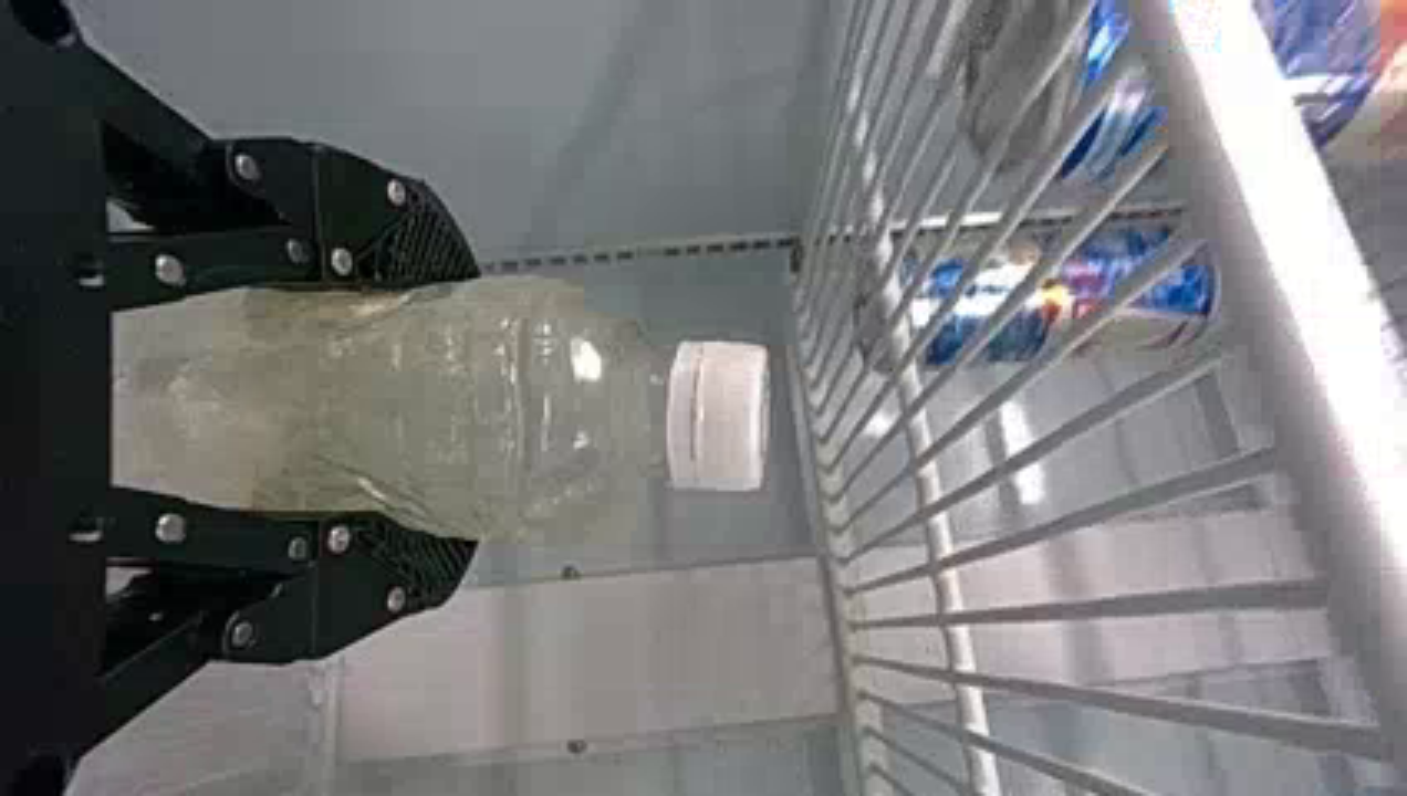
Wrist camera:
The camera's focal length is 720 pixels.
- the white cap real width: 0.8in
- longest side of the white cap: 1.1in
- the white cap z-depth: 5.4in
